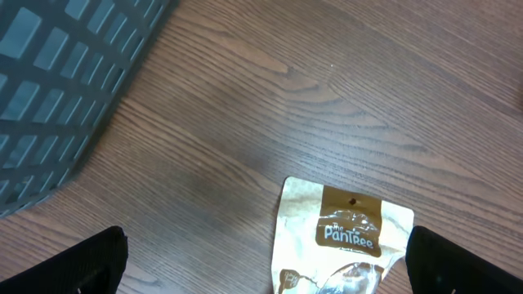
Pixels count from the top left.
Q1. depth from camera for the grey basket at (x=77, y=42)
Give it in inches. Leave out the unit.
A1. 6.8

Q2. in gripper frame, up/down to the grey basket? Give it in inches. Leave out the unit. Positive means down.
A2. -2.3

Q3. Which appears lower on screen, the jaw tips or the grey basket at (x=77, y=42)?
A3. the jaw tips

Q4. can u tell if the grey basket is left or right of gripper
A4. left

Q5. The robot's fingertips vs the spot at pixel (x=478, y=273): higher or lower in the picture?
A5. higher

